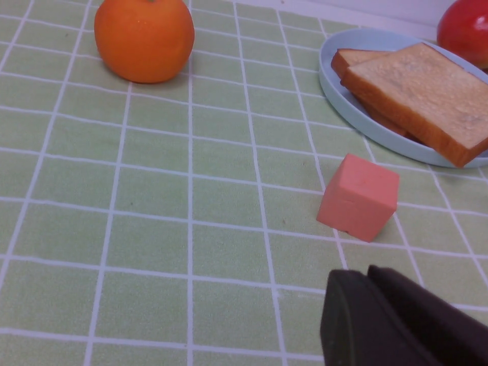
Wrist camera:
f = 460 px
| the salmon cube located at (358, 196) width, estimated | 4.2cm. |
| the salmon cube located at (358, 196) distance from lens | 27.9cm. |
